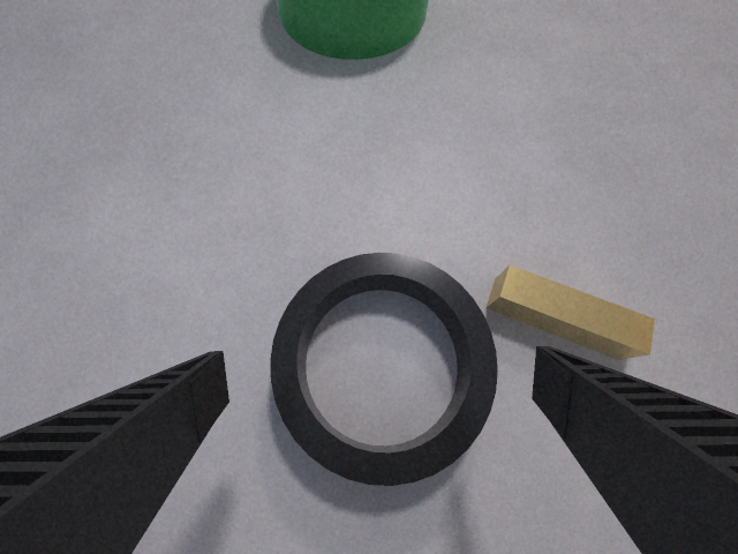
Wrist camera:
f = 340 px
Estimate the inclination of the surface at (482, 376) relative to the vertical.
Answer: ~90 deg
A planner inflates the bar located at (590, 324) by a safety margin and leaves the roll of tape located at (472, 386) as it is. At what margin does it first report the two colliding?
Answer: ~1.3 cm
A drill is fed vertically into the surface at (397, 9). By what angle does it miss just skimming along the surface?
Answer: ~0 deg
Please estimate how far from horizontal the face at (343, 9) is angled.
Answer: ~90 deg
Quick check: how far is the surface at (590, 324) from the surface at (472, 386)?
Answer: ~6.5 cm
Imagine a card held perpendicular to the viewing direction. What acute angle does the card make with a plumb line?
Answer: ~70 deg
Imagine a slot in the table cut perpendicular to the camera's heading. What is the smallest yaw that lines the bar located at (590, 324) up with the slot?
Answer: ~23 deg
